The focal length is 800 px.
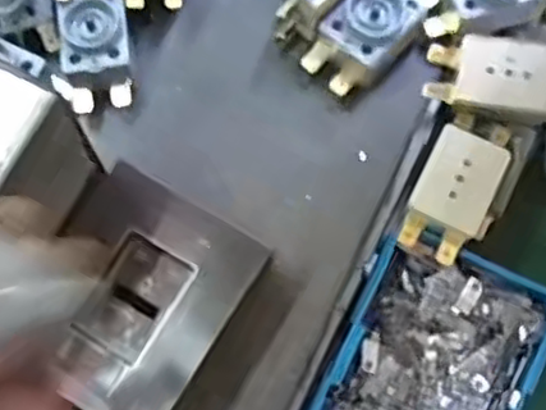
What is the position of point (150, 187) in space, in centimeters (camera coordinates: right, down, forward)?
(-4.4, -0.6, 28.7)

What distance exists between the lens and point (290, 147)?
0.32 meters

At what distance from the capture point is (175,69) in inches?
12.86

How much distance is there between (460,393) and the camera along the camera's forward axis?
0.31 m

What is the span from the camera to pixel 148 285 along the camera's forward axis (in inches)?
11.14

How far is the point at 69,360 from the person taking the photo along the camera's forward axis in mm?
267

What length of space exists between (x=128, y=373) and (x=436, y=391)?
0.12 metres

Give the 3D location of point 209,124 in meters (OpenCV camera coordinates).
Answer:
(-0.026, -0.032, 0.322)

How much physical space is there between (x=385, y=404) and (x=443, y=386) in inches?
0.92

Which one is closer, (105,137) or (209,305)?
(209,305)

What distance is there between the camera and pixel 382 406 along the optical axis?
30.9cm

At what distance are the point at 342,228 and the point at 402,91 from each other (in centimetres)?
6.1

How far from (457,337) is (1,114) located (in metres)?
0.19

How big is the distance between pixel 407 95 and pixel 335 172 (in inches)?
1.68

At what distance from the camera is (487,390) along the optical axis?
1.016ft

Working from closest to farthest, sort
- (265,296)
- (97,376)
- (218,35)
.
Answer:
(97,376) → (265,296) → (218,35)

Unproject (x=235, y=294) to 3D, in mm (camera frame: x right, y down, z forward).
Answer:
(-13, 31, 278)

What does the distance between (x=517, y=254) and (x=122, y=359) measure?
172 millimetres

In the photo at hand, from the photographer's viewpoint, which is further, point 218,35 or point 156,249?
point 218,35

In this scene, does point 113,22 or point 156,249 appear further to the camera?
point 113,22

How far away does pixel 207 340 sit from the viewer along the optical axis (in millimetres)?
273

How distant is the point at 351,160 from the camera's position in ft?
1.04

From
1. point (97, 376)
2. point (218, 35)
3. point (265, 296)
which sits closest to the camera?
point (97, 376)
